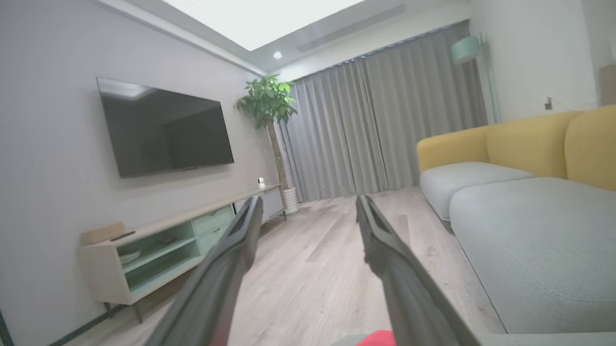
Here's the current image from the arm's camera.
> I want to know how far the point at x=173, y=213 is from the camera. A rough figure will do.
~79 in
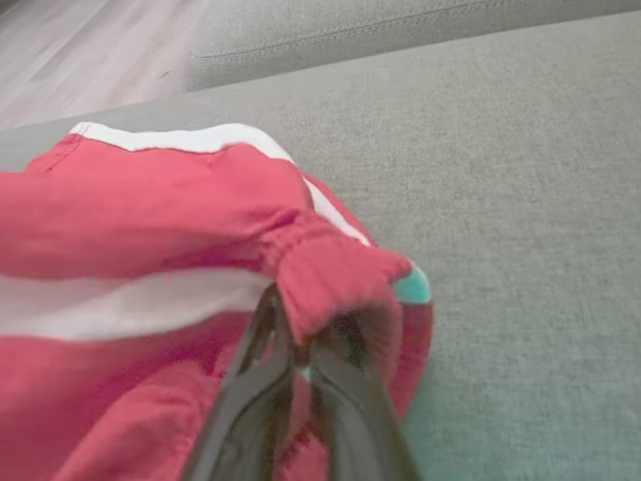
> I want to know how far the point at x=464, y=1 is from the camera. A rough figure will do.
~18 in
